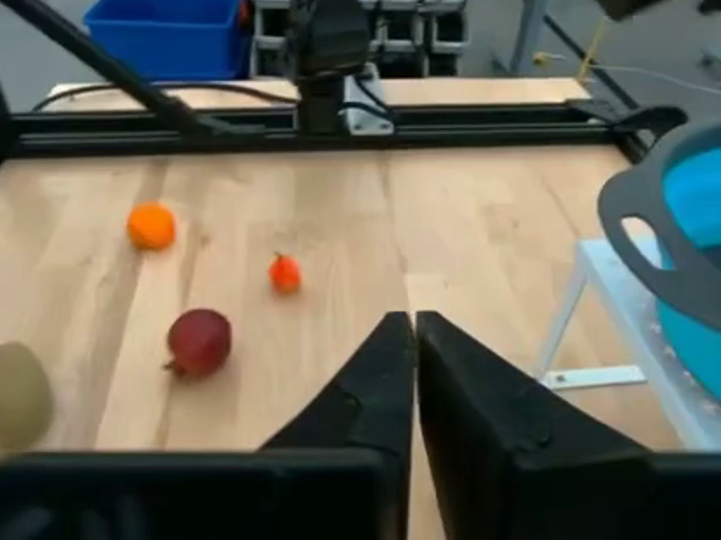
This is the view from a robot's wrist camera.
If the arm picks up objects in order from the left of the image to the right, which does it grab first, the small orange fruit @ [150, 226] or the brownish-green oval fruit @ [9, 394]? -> the brownish-green oval fruit
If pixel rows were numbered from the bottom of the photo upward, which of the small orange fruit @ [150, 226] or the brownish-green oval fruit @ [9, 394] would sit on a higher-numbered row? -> the small orange fruit
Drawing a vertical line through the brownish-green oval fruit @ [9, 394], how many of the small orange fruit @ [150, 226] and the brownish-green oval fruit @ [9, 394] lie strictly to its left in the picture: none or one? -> none
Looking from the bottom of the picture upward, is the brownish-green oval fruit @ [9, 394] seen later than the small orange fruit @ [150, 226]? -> no
